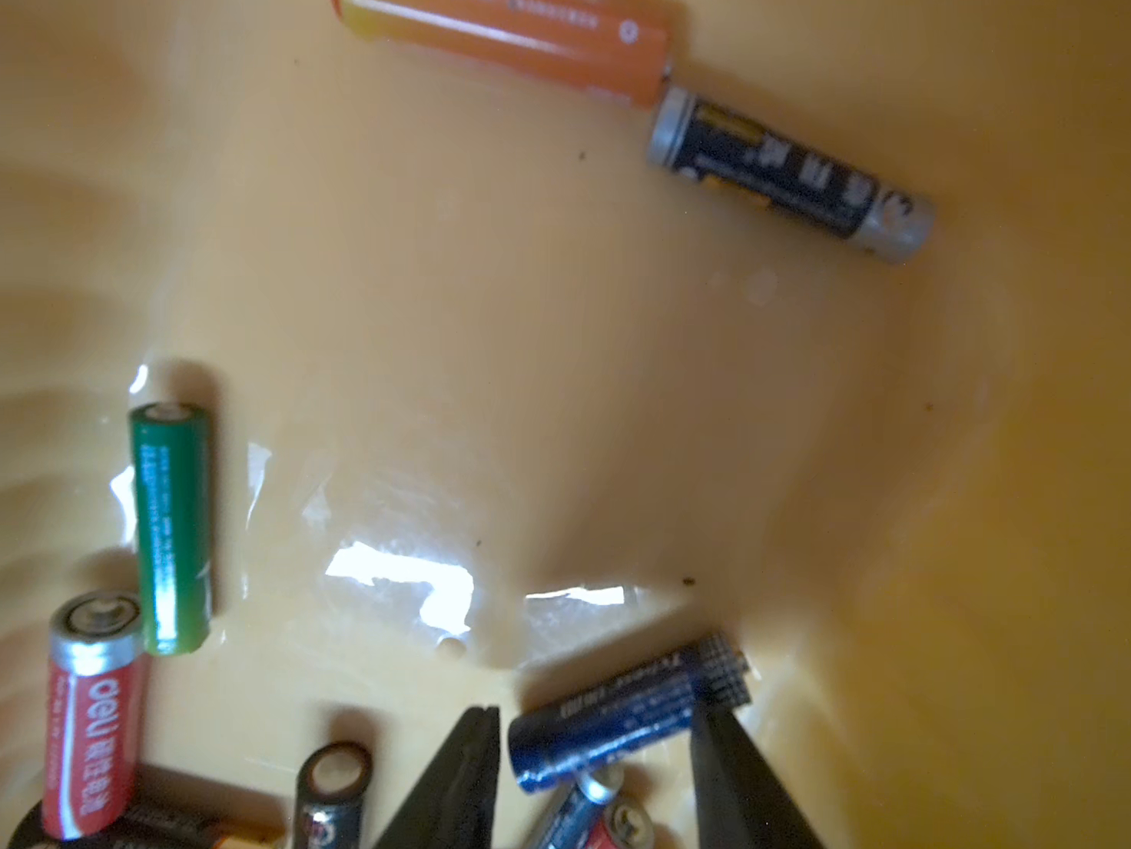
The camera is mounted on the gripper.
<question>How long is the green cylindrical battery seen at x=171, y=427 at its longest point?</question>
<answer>The real-world length of the green cylindrical battery seen at x=171, y=427 comes to approximately 4.3 cm.</answer>
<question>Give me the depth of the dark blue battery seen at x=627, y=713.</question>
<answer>The camera sees the dark blue battery seen at x=627, y=713 at a depth of 9.8 cm.</answer>
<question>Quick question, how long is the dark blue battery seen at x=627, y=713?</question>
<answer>The span of the dark blue battery seen at x=627, y=713 along its longest direction is 4.8 cm.</answer>
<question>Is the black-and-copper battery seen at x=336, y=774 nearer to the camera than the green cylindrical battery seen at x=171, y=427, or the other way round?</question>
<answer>Checking the green cylindrical battery seen at x=171, y=427 against the black-and-copper battery seen at x=336, y=774, the one with less depth is the green cylindrical battery.</answer>
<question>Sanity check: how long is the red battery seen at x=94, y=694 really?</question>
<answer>Lengthwise, the red battery seen at x=94, y=694 comes in at around 4.8 cm.</answer>
